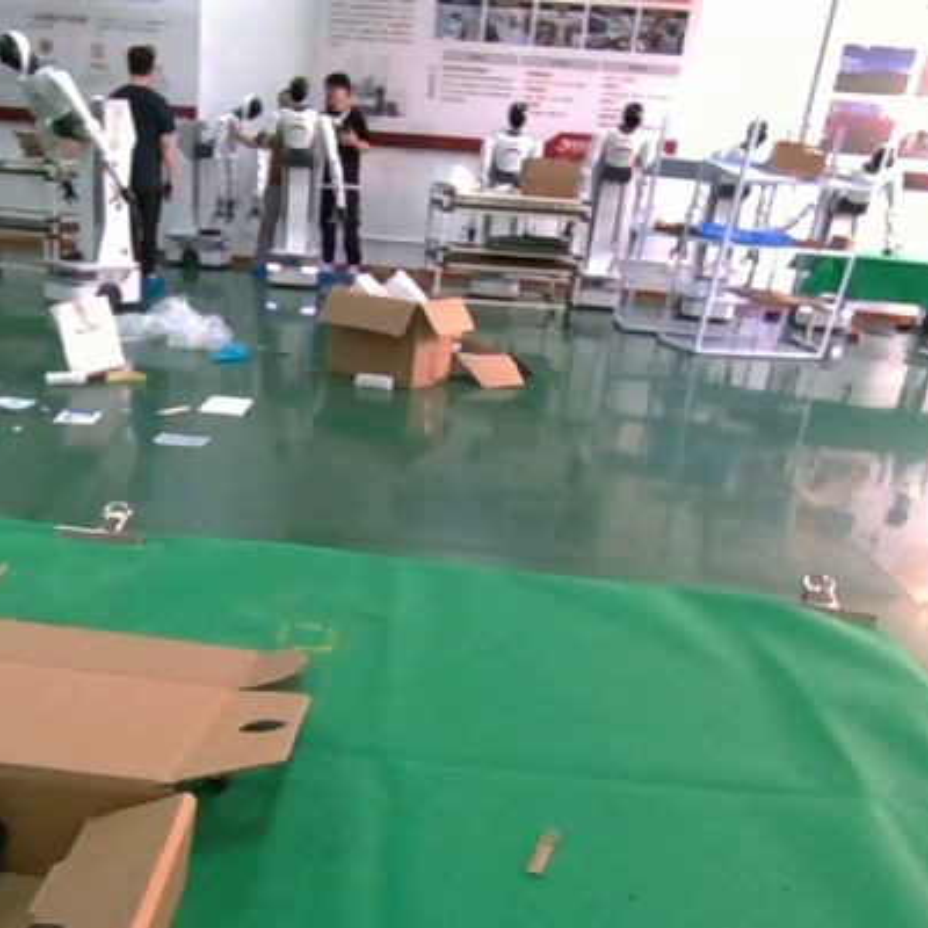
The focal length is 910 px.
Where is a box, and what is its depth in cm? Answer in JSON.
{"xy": [395, 337], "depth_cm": 397.2}
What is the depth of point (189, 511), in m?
2.786
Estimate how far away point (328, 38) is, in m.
5.164
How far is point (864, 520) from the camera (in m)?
3.150
